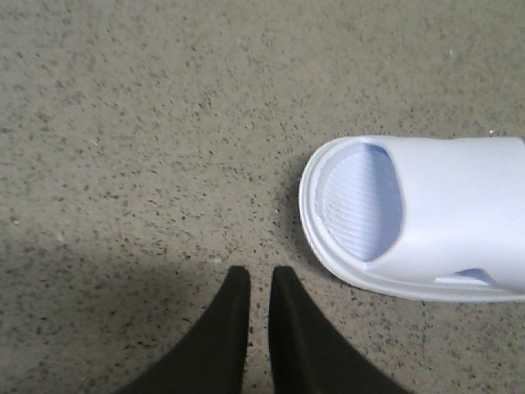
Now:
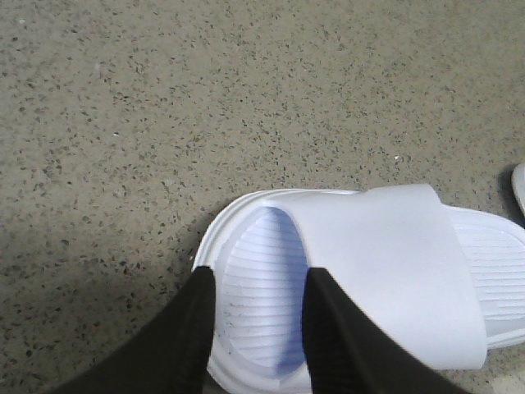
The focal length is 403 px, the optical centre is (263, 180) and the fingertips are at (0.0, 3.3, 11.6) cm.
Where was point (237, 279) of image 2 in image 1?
[336, 190]
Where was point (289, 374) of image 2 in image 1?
[375, 260]
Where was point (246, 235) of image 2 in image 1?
[345, 162]
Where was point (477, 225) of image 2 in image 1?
out of view
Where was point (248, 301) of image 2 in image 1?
[344, 209]
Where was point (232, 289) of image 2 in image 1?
[332, 196]
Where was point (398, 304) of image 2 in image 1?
[477, 217]
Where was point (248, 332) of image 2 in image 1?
[342, 228]
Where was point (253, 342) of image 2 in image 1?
[346, 236]
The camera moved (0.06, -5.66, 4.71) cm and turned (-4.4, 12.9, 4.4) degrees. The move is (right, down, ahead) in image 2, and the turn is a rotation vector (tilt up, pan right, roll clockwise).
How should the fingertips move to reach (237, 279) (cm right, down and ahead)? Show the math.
In image 1: (336, 190)
Lens distortion: small
Without the rotation = (336, 190) rotated by (4.4, -12.9, -4.4) degrees = (244, 157)
Disparity in y = 157 - 279 = -122 px
Pixels from centre = 157 - 180 = -23 px
Depth = (focal length × move down - pixels from centre × move ahead) / disparity = (403 × (-5.66) - (-23) × 4.71) / (-122) = (-2280.98 - (-108.33)) / (-122) = -2172.65 / (-122) = 17.8 cm
Right of the camera = (x - centre x) × depth / focal length = (237 - 263) × 17.8 / 403 = -1.1 cm
Down from the camera = (y - centre y) × depth / focal length = (279 - 180) × 17.8 / 403 = 4.4 cm
Offset = (right, down, depth) - fingertips = (-1.1, 4.4, 17.8) - (0.0, 3.3, 11.6) = (-1.1, 1.1, 6.2) cm
If I closed now, would that point be between the fingertips? no
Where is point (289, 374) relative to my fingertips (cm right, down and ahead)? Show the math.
In image 1: (375, 260)
Lens distortion: small
Without the rotation = (375, 260) rotated by (4.4, -12.9, -4.4) degrees = (285, 221)
Disparity in y = 221 - 374 = -153 px
Pixels from centre = 221 - 180 = 41 px
Depth = (focal length × move down - pixels from centre × move ahead) / disparity = (403 × (-5.66) - 41 × 4.71) / (-153) = (-2280.98 - 193.11) / (-153) = -2474.09 / (-153) = 16.2 cm
Right of the camera = (x - centre x) × depth / focal length = (289 - 263) × 16.2 / 403 = 1.0 cm
Down from the camera = (y - centre y) × depth / focal length = (374 - 180) × 16.2 / 403 = 7.8 cm
Offset = (right, down, depth) - fingertips = (1.0, 7.8, 16.2) - (0.0, 3.3, 11.6) = (1.0, 4.5, 4.6) cm
If I closed now, would that point be between the fingertips? no
